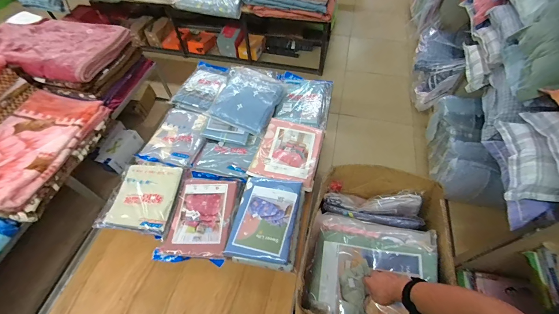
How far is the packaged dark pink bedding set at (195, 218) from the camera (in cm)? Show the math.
Endpoints: (209, 179), (189, 258)
Physical size ≈ 35.8 cm
Size in pixels = √((209 - 189)² + (258 - 179)²) = 81 px
Focal length ≈ 270 px
Distance = focal length · physical size / size in pixels = 270 · 35.8 / 81 = 119.3 cm
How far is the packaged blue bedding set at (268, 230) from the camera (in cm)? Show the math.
Endpoints: (272, 179), (257, 265)
Physical size ≈ 36.8 cm
Size in pixels = √((272 - 257)² + (265 - 179)²) = 87 px
Distance = focal length · physical size / size in pixels = 270 · 36.8 / 87 = 114.2 cm
